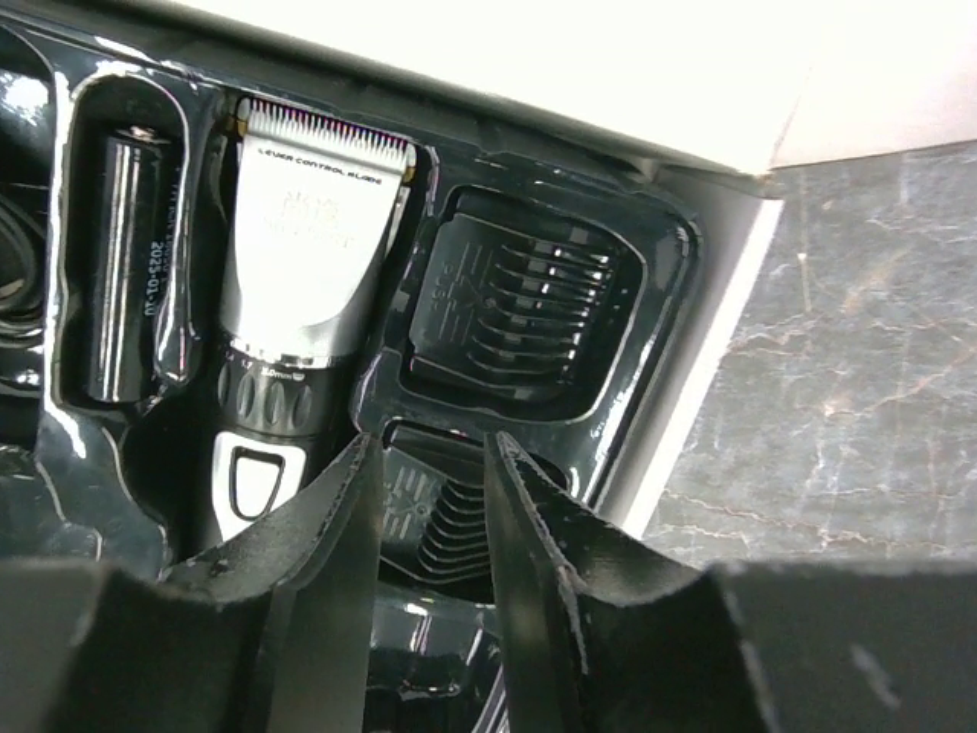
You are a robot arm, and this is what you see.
Which appears later when sweeping across the photo from left to right, the black cylinder near <130, 274> or the clipper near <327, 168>?
the clipper
Of two statements, 'the black cylinder near <130, 274> is left of the centre' and 'the black cylinder near <130, 274> is right of the centre', which is false, the second or the first?
the second
To slide the clipper away from the centre of the photo, which side of it should you push on, left or right?
right
